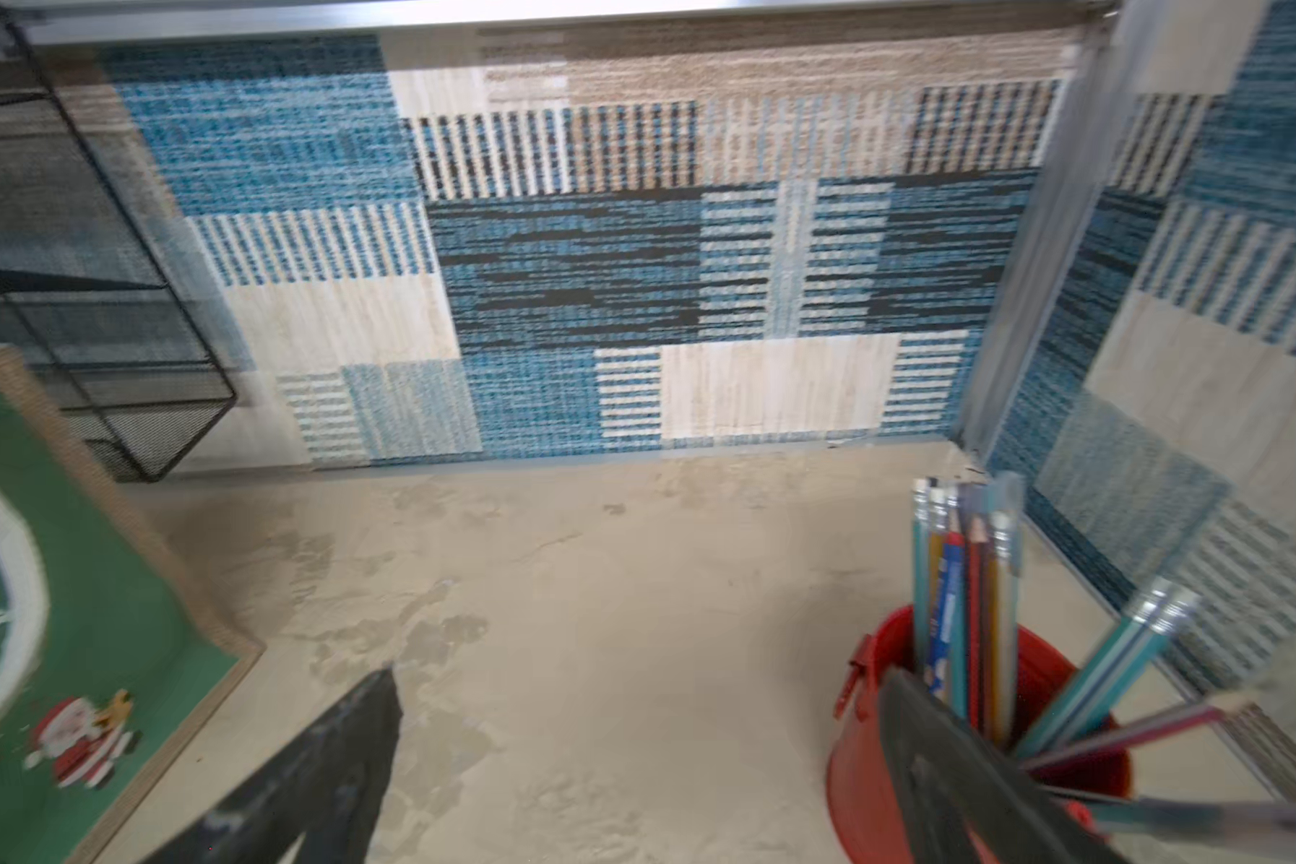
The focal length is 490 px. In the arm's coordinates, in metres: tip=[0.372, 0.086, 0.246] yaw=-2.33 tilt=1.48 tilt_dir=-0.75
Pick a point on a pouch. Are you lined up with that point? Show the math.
Pouch: at (89, 600)
Going straight down, the gripper lands: below the picture
Error right in the picture ≈ -0.332 m
Error up in the picture ≈ 0.136 m
Picture right, in the arm's axes = (cos(yaw), sin(yaw)) = (cos(-2.33), sin(-2.33)) = (-0.688, -0.725)
Picture up, in the arm's axes = (-sin(yaw), cos(yaw)) = (0.725, -0.688)
Move = error right × picture right + error up × picture up = -0.332 × (-0.688, -0.725) + 0.136 × (0.725, -0.688) = (0.327, 0.147) m
Goal = tip + move = (0.372, 0.086) + (0.327, 0.147) = (0.699, 0.233) m
Length of the move = √(0.327² + 0.147²) = 0.359 m
Lined up (within 0.02 m)? 0.359 ≥ 0.02, so no
